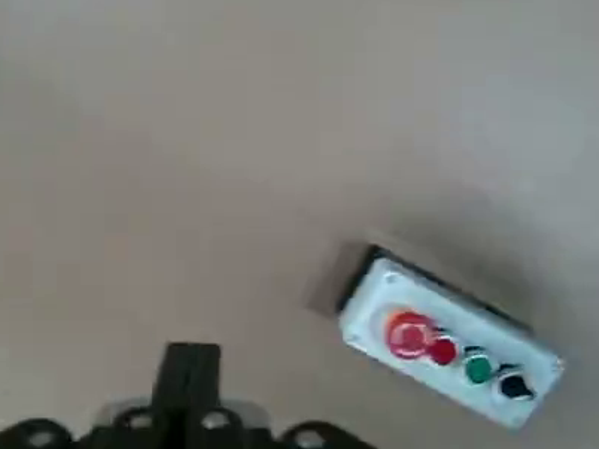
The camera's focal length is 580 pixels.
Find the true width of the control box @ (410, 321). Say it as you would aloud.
eight centimetres
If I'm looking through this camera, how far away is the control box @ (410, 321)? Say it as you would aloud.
forty-five centimetres
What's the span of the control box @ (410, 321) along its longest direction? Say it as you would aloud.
eighteen centimetres
